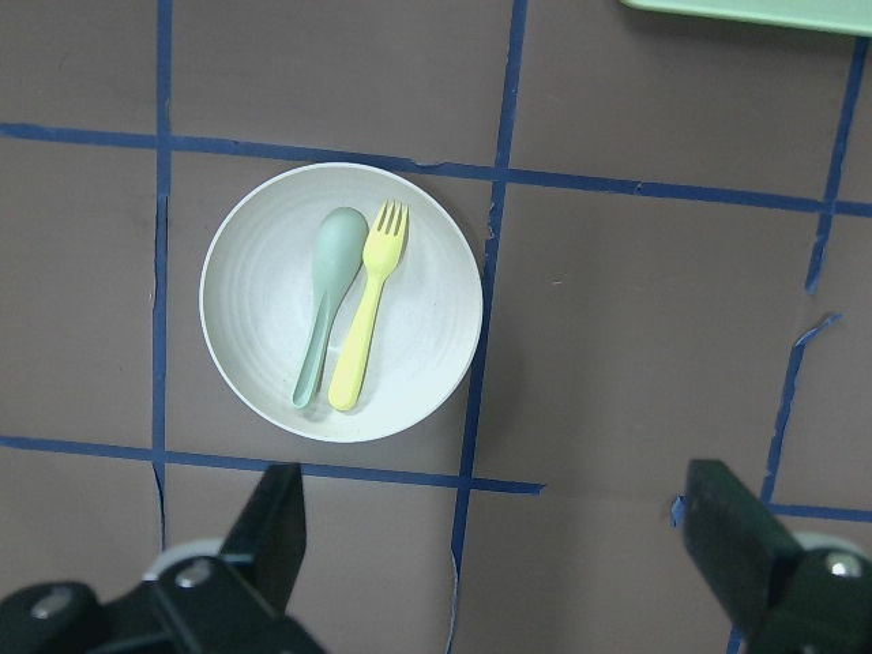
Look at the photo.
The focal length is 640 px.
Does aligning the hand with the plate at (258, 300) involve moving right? no
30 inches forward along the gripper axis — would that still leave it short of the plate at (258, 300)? no
